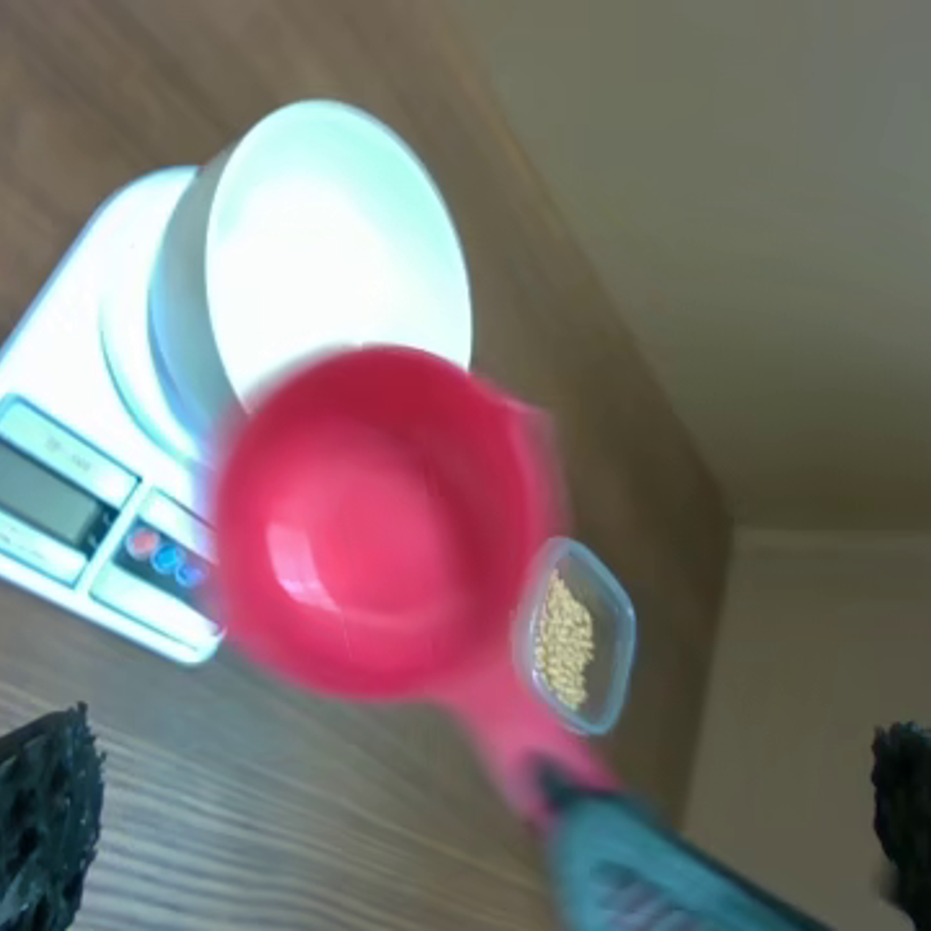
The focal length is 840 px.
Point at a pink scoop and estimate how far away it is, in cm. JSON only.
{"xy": [389, 487], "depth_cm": 22.8}
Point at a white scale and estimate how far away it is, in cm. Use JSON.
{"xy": [55, 490], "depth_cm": 33.7}
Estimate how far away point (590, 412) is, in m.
0.77
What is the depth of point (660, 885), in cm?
18.4
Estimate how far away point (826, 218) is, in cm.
65.6
